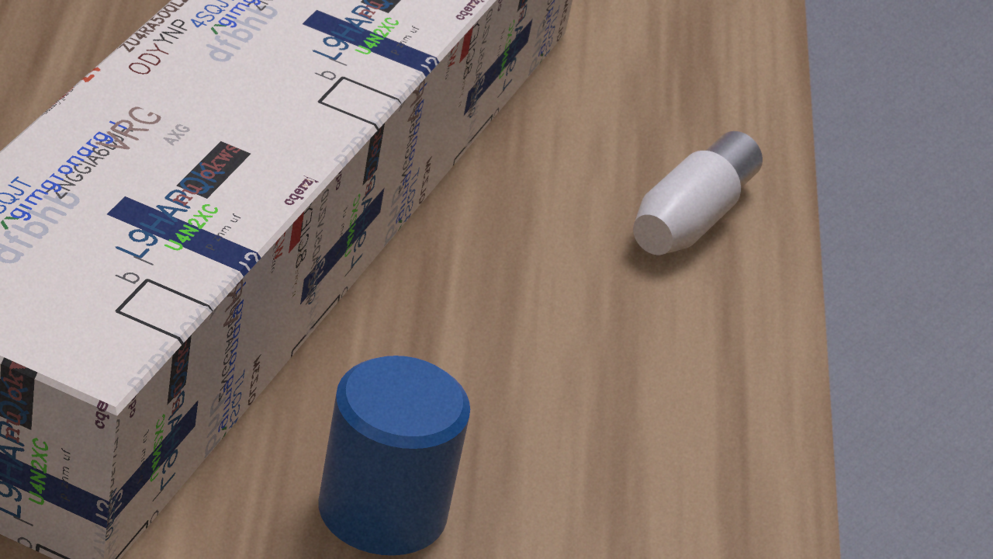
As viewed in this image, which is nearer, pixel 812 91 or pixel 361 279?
pixel 361 279

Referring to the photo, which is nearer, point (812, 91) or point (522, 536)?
point (522, 536)

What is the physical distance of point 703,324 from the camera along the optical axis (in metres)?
0.48

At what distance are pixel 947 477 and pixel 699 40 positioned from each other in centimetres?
139.4

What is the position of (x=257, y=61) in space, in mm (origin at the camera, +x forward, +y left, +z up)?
(452, 43, 39)

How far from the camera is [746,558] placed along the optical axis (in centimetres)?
42.8

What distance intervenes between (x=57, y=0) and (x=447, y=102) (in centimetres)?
9.7

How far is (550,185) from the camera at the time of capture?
0.50 m

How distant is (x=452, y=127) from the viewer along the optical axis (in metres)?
0.49

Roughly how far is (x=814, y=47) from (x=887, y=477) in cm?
57.8

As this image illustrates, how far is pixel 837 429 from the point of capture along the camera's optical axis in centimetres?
191.9

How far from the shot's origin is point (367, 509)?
0.41 metres

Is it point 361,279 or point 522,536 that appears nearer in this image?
point 522,536

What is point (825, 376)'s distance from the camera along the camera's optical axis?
470 millimetres

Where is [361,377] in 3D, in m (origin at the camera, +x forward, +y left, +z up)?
(0.407, 0.022, -0.016)

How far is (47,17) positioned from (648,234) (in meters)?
0.14

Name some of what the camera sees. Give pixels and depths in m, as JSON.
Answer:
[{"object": "cylinder", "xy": [392, 455], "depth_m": 0.398}]

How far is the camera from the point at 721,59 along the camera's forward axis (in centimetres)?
54.8
